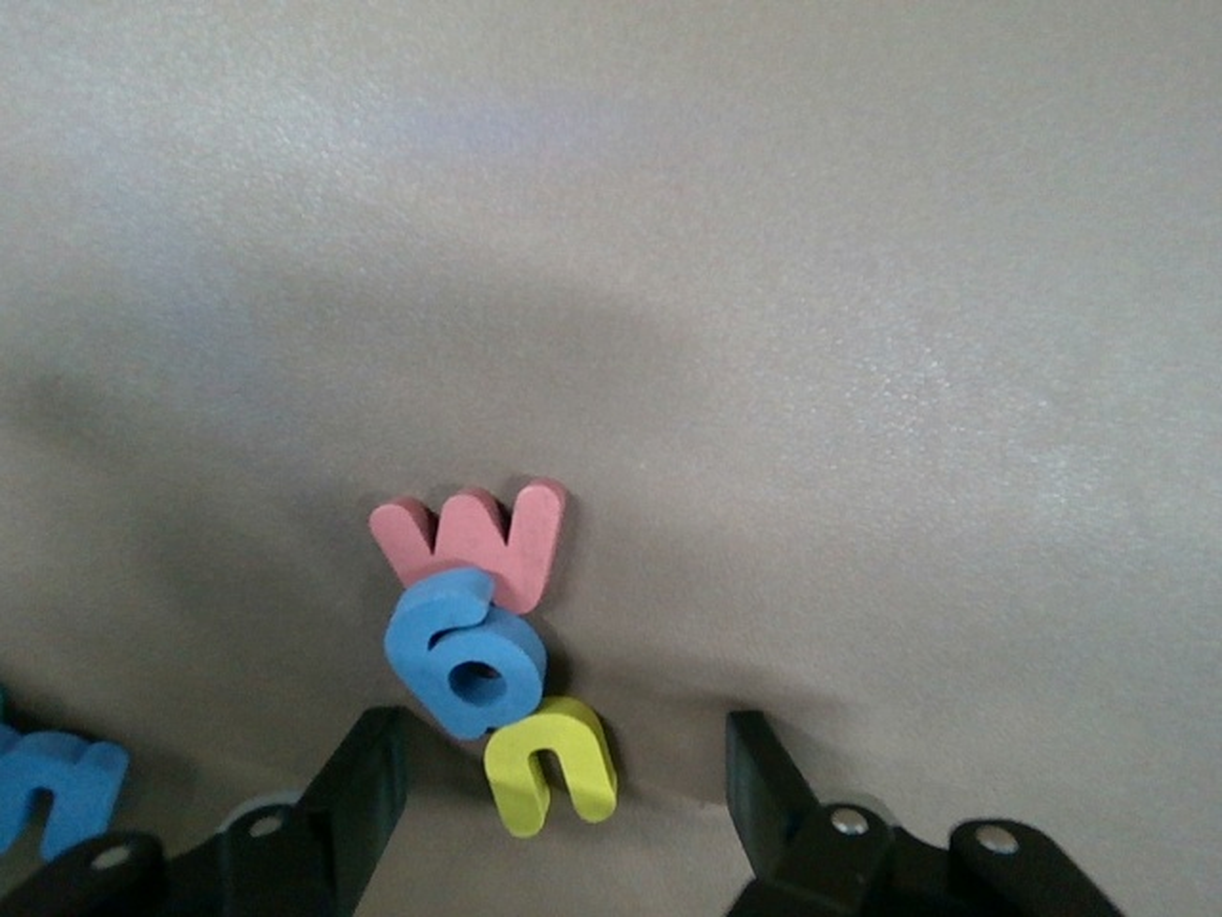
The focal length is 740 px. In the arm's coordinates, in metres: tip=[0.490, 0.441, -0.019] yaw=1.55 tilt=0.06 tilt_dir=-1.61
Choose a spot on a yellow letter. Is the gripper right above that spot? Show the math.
Yellow letter: pixel (548, 725)
Going straight down, the gripper lands at: (566, 730)
Gap right in the image ≈ 0.000 m
Gap up in the image ≈ 0.011 m
Image right, in the arm's axes = (cos(yaw), sin(yaw)) = (cos(1.55), sin(1.55)) = (0.021, 1.000)
Image up, in the arm's axes = (-sin(yaw), cos(yaw)) = (-1.000, 0.021)
Move = gap right × image right + gap up × image up = 0.000 × (0.021, 1.000) + 0.011 × (-1.000, 0.021) = (-0.011, 0.000) m
Target = tip + move = (0.490, 0.441) + (-0.011, 0.000) = (0.479, 0.441) m
Length of the move = √((-0.011)² + 0.000²) = 0.011 m
Lined up (within 0.02 m)? 0.011 < 0.02, so yes
